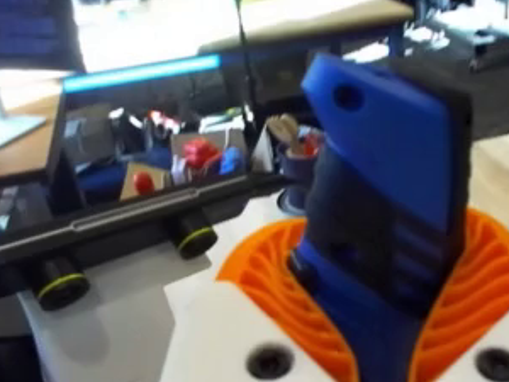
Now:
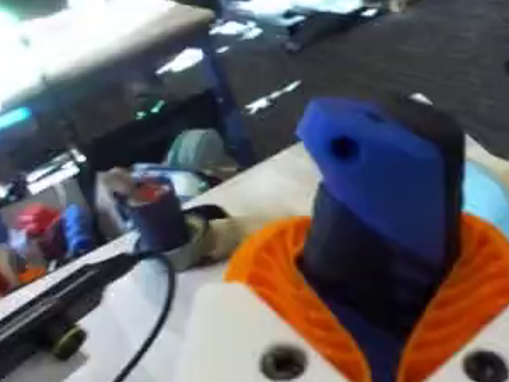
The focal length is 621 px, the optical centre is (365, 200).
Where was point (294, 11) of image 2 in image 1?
[487, 31]
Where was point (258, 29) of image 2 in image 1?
[446, 41]
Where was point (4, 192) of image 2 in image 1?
[177, 129]
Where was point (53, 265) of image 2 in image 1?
hidden
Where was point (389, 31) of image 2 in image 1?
out of view
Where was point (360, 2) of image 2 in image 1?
out of view
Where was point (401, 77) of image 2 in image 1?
out of view
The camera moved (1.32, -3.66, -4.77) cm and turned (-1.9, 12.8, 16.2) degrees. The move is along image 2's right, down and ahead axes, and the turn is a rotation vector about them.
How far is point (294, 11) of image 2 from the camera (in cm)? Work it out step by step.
Match in image 1: (487, 31)
Lens distortion: small
Without the rotation = (487, 31) rotated by (1.9, -12.8, -16.2) degrees = (294, 3)
Parallax in y = 3 − 11 = -8 px, too small to triangulate
Estimated depth ≈ 444.7 cm
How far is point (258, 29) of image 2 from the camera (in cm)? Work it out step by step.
Match in image 1: (446, 41)
Lens distortion: small
Without the rotation = (446, 41) rotated by (1.9, -12.8, -16.2) degrees = (257, 21)
Parallax in y = 21 − 29 = -8 px, too small to triangulate
Estimated depth ≈ 460.5 cm
